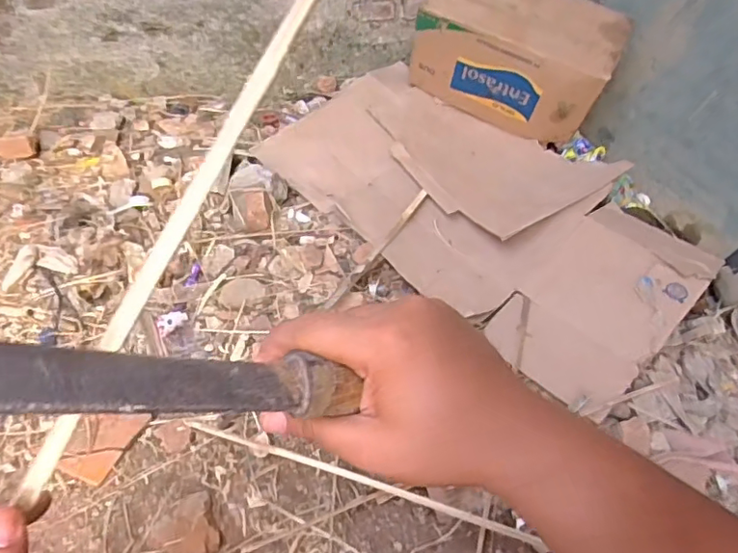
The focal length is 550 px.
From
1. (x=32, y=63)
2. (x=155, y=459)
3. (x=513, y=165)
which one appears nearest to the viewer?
(x=155, y=459)

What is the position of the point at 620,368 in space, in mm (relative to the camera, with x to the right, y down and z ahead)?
(426, 156, 927)

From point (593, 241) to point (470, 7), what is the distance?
1.805 feet

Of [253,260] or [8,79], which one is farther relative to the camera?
[8,79]

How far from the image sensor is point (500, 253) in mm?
1081

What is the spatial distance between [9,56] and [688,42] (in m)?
1.52

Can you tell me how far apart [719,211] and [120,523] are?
116.4 cm

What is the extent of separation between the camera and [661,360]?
3.063ft

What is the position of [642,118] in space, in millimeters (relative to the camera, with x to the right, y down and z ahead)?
(610, -351, 1215)

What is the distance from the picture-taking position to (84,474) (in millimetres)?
799

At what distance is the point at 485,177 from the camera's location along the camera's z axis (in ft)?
3.84

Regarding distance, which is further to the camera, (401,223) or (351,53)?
(351,53)

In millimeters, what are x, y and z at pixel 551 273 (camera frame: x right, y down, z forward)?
(345, -7, 1036)

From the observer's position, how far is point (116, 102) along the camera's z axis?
4.437ft

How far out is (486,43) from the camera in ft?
3.76

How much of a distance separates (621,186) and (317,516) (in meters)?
0.91

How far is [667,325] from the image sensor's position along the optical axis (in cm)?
94.1

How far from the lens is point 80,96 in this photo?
1361 mm

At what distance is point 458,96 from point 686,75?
0.48m

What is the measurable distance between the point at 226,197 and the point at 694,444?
3.118ft

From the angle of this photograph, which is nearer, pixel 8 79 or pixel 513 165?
pixel 513 165

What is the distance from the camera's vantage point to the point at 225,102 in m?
1.38

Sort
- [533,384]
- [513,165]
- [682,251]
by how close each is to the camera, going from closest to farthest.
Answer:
[533,384] → [682,251] → [513,165]
